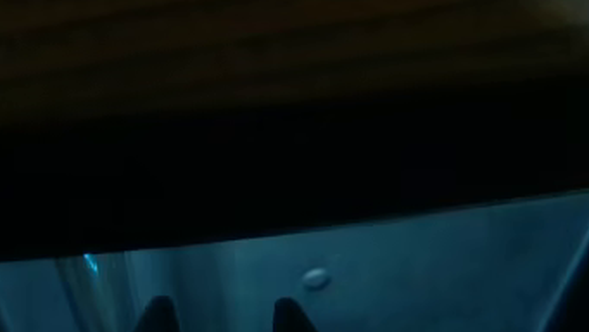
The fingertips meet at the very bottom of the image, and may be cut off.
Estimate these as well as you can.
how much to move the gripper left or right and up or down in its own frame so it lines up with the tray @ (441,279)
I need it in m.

Right: 0.060 metres; down: 0.035 metres.

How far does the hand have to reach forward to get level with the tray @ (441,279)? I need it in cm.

5.3 centimetres.

